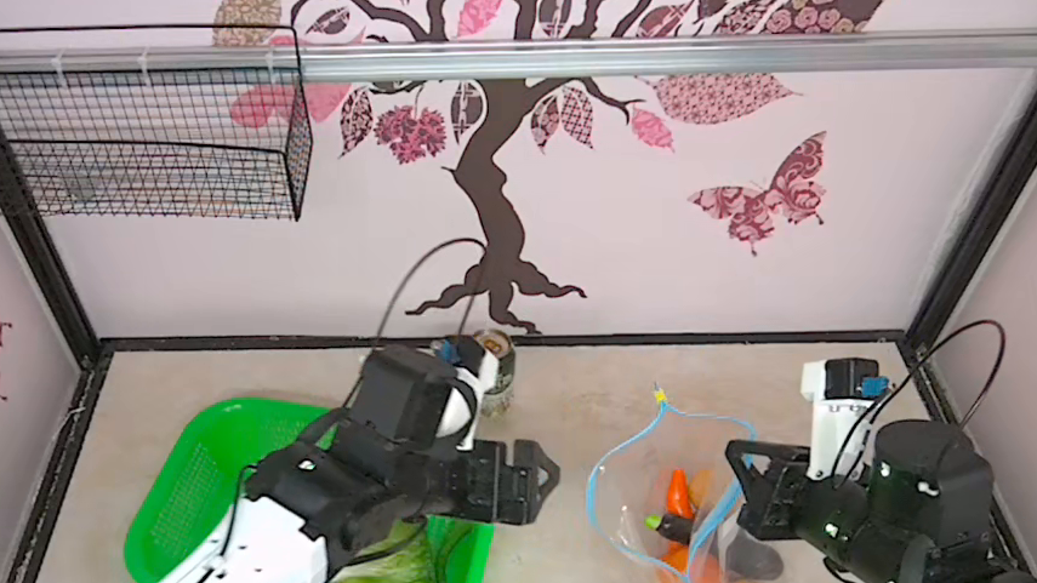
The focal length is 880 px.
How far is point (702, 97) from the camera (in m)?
1.015
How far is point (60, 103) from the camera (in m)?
0.951
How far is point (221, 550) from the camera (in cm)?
51.8
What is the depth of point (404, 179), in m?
1.093
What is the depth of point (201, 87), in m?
0.940
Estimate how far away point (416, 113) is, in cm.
102.6
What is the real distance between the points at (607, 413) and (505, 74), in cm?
44.1
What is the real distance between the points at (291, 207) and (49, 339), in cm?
52.0
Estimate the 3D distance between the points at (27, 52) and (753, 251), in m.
0.908
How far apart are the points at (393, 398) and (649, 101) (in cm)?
61.1
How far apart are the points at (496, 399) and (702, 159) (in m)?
0.387
